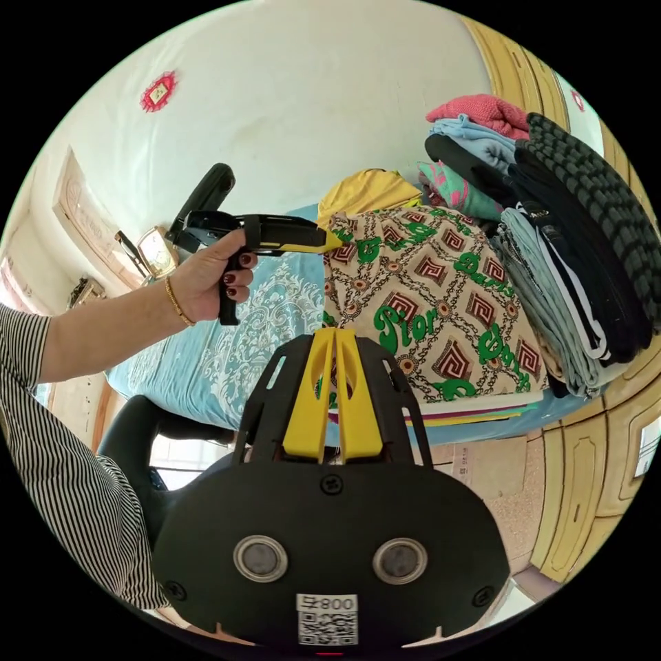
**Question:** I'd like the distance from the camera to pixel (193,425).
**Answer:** 32.7 inches

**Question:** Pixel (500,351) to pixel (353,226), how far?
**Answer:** 13.7 inches

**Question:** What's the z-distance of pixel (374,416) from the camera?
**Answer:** 2.7 inches

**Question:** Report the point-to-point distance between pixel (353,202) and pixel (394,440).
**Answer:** 31.1 inches

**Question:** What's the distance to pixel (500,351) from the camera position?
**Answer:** 8.8 inches

